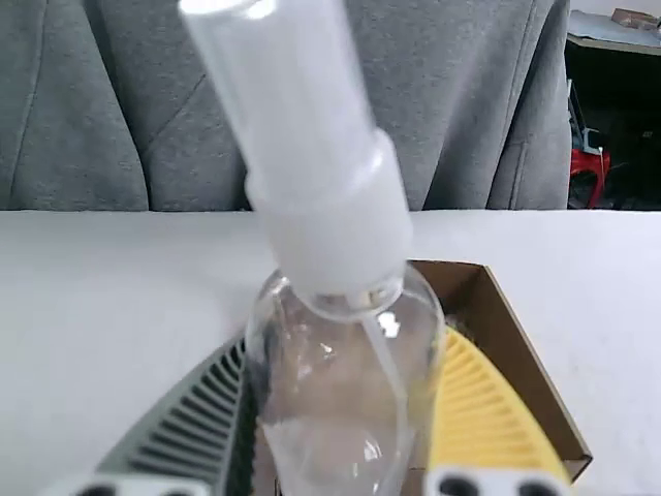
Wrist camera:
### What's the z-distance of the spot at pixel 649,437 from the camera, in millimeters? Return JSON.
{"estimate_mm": 303}

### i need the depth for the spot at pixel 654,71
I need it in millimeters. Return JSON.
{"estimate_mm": 1587}

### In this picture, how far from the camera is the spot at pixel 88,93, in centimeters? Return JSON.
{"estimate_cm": 33.6}

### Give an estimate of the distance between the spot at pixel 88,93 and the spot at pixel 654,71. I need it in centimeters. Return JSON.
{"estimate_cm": 185.7}

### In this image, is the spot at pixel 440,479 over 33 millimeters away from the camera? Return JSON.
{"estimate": true}

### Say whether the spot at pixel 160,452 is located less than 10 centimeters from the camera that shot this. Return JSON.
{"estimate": true}

